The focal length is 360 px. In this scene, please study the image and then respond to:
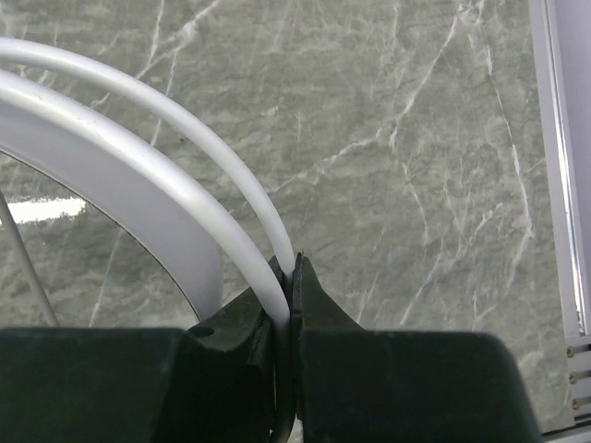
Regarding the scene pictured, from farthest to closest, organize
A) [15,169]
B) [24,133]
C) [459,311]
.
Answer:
1. [459,311]
2. [15,169]
3. [24,133]

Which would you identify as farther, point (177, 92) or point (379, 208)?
point (379, 208)

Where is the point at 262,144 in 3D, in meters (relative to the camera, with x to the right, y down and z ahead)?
(-0.037, -0.070, 0.338)

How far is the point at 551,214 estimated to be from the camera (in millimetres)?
396

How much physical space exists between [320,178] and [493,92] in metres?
0.216

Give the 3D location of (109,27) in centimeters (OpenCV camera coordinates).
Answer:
(-16.9, -16.9, 31.6)

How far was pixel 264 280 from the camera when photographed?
9.2 cm

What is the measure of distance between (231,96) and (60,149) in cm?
27.0

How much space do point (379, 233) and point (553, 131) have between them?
0.249 meters

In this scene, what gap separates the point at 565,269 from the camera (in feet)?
1.315

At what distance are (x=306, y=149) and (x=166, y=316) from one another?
0.643 ft

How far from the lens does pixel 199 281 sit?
0.116 meters

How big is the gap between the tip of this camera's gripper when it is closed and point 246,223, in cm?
18.8

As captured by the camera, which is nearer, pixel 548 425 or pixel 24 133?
pixel 24 133

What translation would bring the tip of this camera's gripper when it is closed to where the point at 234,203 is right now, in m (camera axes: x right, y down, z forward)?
(-0.057, -0.033, 0.181)

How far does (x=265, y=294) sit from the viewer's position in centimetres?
9.3

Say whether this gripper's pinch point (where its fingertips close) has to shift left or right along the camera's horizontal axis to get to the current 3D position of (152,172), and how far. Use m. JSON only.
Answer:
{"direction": "left", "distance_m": 0.026}

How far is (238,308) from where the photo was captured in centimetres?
9.1

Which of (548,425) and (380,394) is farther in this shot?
(548,425)

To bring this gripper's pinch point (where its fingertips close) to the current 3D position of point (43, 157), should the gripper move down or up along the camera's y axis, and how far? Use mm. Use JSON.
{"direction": "up", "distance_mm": 33}

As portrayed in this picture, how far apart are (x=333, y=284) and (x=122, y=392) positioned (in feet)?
1.057

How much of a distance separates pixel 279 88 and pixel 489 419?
0.346 metres

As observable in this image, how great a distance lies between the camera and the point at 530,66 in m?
0.399

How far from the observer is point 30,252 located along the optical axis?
11.73 inches

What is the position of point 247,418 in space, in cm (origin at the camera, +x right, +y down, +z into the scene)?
(-1.0, 3.5, 6.4)

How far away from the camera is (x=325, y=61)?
35.3 centimetres

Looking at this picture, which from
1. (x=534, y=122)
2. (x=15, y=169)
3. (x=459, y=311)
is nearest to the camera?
(x=15, y=169)
